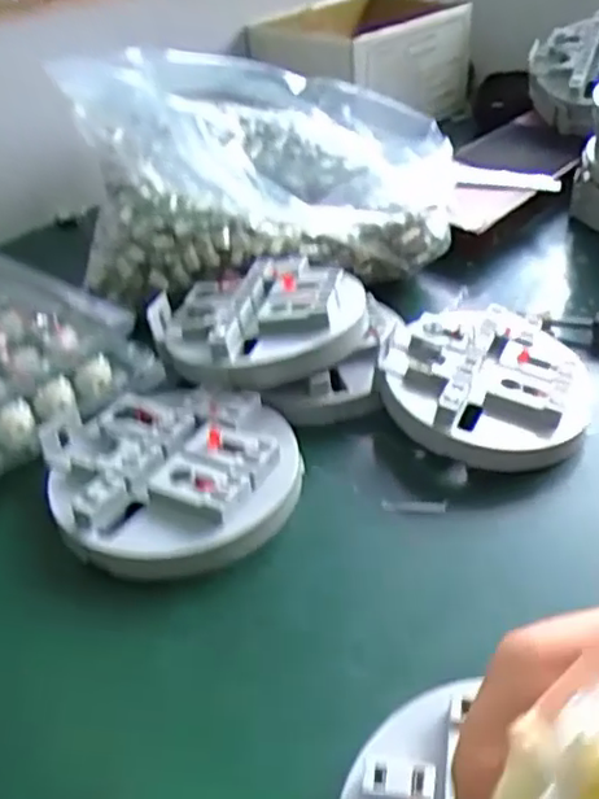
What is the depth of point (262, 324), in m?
0.39
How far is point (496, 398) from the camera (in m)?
0.37
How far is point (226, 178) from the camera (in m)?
0.44
